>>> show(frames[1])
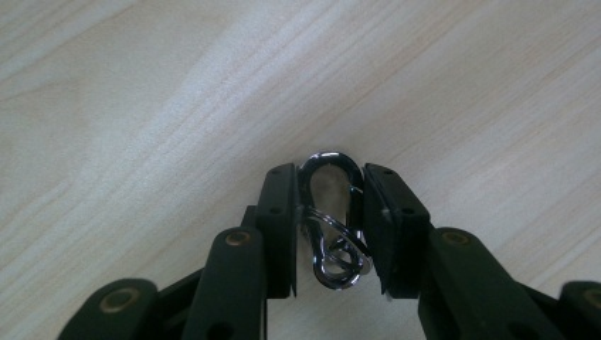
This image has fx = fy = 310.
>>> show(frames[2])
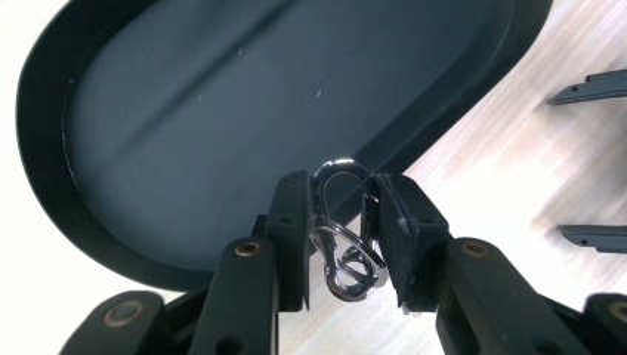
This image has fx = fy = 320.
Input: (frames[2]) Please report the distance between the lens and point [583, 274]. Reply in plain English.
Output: It's roughly 225 mm from the lens.
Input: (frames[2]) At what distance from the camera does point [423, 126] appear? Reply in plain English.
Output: It's about 195 mm away.
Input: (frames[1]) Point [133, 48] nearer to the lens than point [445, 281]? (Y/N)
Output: N
